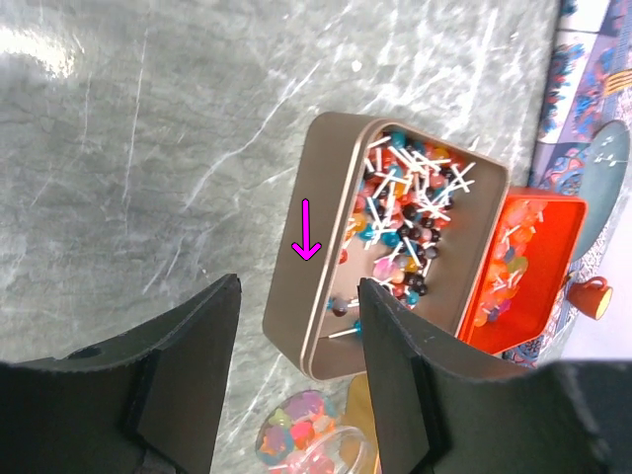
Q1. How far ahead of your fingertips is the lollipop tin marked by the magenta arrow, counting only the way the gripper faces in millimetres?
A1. The along-axis distance from the fingertips to the lollipop tin marked by the magenta arrow works out to 75 mm.

